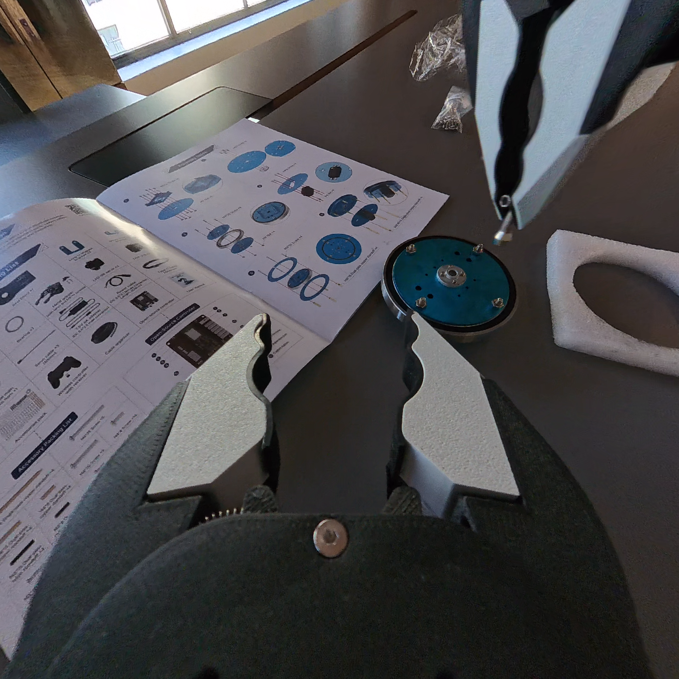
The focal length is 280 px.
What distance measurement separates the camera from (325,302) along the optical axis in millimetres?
219

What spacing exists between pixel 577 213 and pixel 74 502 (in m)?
0.45

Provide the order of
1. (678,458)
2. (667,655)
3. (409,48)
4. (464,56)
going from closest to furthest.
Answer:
(667,655), (678,458), (464,56), (409,48)

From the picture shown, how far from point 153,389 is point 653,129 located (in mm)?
628

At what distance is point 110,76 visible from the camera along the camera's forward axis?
83.44 inches

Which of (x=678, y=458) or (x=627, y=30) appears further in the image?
(x=678, y=458)

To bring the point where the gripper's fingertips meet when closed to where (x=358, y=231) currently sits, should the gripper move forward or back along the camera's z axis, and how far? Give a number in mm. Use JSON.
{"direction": "forward", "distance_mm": 110}

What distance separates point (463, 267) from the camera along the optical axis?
0.684 ft

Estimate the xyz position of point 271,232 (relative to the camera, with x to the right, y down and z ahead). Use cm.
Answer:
(-6.2, -9.8, 26.0)

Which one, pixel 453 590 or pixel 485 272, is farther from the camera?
pixel 485 272

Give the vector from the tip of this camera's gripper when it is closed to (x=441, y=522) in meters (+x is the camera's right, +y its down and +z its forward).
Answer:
(0.019, 0.048, -0.101)

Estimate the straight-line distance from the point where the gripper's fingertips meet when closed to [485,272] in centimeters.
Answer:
12.4

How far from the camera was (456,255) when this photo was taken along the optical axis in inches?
8.43

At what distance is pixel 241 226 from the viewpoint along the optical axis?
10.31 inches

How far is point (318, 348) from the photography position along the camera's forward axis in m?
0.20

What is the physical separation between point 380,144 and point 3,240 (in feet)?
1.22

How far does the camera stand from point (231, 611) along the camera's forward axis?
0.138 feet

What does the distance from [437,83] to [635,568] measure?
1.916 feet

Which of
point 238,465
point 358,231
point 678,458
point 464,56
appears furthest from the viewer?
point 464,56

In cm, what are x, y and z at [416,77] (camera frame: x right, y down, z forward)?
(11.9, -40.7, 44.2)

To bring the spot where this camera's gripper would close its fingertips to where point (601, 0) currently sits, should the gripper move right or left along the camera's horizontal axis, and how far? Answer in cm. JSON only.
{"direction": "right", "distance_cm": 8.4}

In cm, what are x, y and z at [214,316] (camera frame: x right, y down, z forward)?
(-8.7, -1.6, 19.8)

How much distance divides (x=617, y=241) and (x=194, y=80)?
0.58 meters

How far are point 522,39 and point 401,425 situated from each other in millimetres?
163

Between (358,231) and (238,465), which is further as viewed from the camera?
(358,231)

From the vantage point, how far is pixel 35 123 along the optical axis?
1.20m

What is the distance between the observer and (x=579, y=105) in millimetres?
110
